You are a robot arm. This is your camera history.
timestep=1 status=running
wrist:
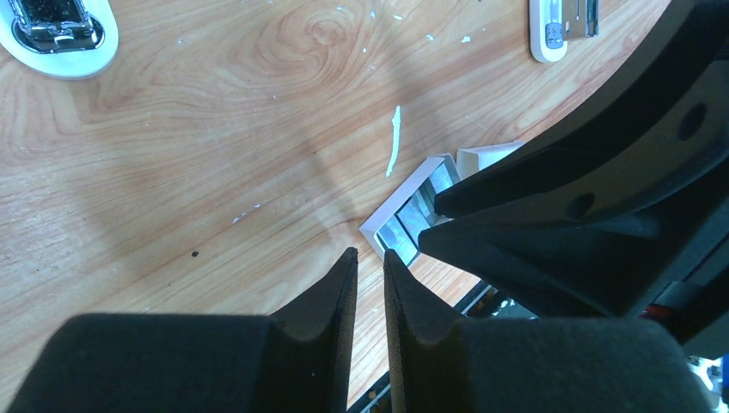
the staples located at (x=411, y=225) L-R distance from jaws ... right by 2 centimeters
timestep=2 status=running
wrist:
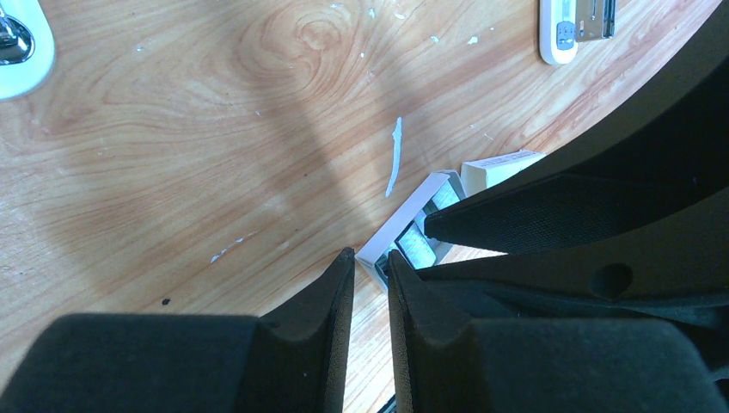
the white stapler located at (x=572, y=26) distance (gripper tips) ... 17 centimeters
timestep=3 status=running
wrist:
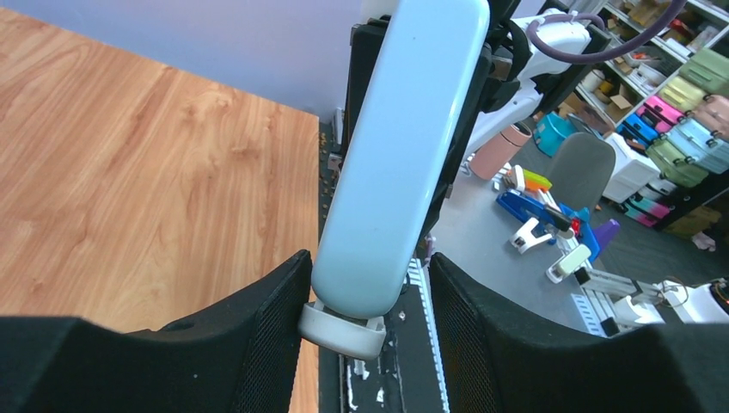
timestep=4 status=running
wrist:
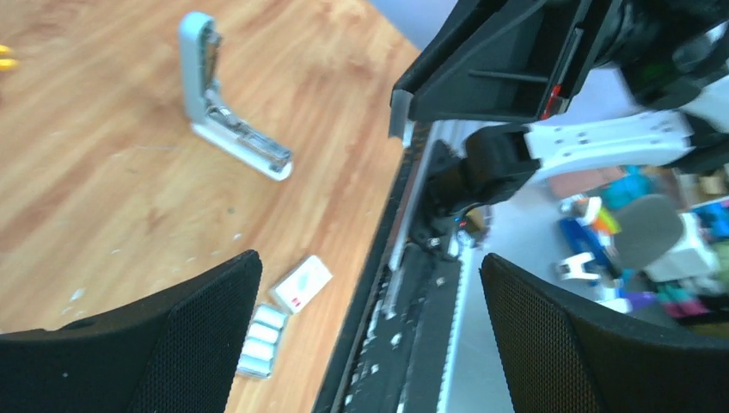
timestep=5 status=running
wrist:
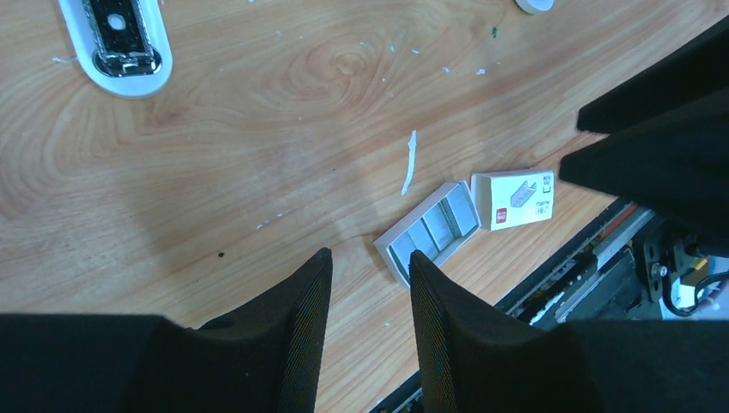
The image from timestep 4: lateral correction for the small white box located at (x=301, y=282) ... left
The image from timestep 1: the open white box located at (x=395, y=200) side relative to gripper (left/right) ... right
